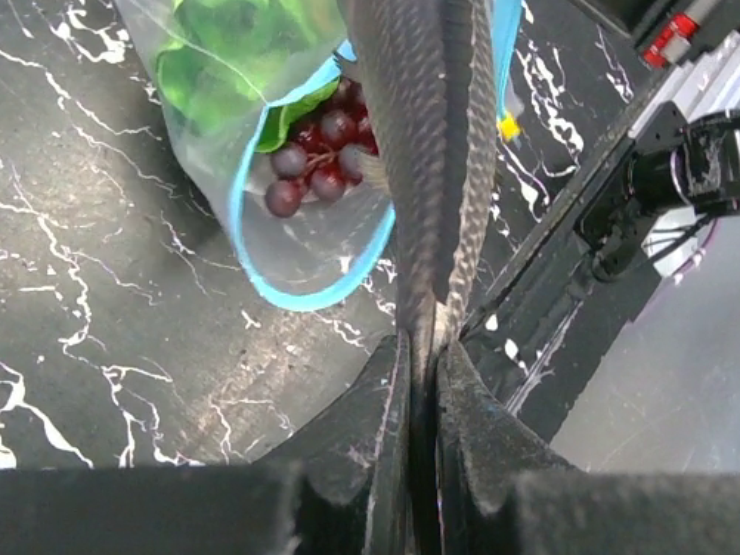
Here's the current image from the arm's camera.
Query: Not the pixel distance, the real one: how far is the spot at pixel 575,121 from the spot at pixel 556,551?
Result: 24.0 inches
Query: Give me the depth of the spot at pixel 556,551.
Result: 1.2 inches
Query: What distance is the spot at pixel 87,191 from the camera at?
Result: 16.2 inches
